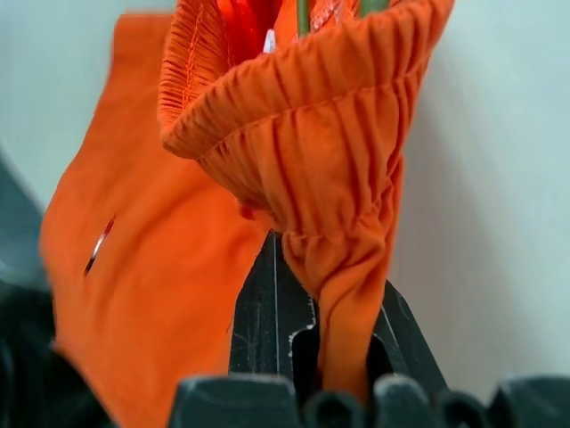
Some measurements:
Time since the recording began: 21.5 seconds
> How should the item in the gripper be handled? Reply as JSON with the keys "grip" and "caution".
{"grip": "pinch a fold of the fabric firmly between the jaws", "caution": "move slowly so it does not snag or slip"}
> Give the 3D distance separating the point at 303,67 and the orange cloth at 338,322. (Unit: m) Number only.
0.041
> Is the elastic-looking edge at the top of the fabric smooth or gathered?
It is gathered into many small puckers.
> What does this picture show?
A close-up of bright orange fabric with a gathered edge, pinched between the dark jaws of a gripper against a pale background.
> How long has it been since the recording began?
21.5 seconds
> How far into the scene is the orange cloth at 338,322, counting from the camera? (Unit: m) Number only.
0.058
